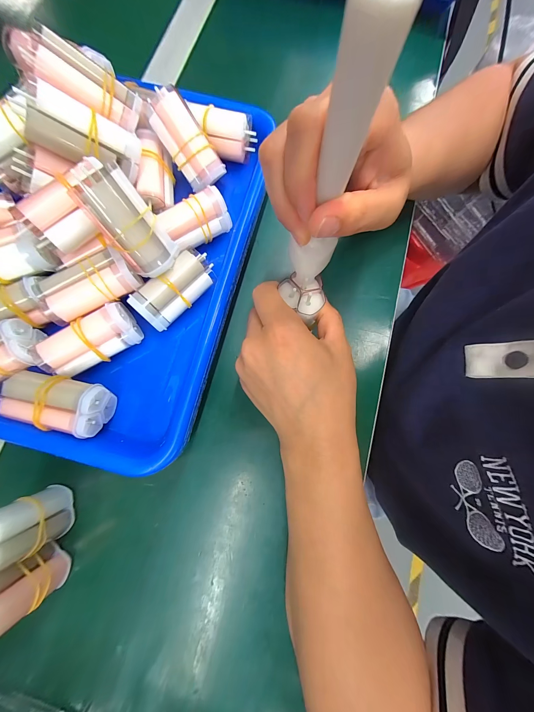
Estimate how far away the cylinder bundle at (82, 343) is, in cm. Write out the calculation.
Edges: (40, 368), (133, 317)
True size ≈ 7.9 cm
Size in the image = √((133 - 40)² + (368 - 317)²) = 106 px
Focal length ≈ 260 px
Depth = focal length · true size / size in the image = 260 · 7.9 / 106 = 19.4 cm
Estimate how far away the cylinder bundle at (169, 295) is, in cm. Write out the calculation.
Edges: (140, 315), (206, 254)
True size ≈ 7.1 cm
Size in the image = √((206 - 140)² + (315 - 254)²) = 90 px
Depth = focal length · true size / size in the image = 260 · 7.1 / 90 = 20.5 cm
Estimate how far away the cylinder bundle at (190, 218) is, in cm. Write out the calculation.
Edges: (160, 229), (222, 195)
True size ≈ 5.8 cm
Size in the image = √((222 - 160)² + (229 - 195)²) = 71 px
Depth = focal length · true size / size in the image = 260 · 5.8 / 71 = 21.2 cm
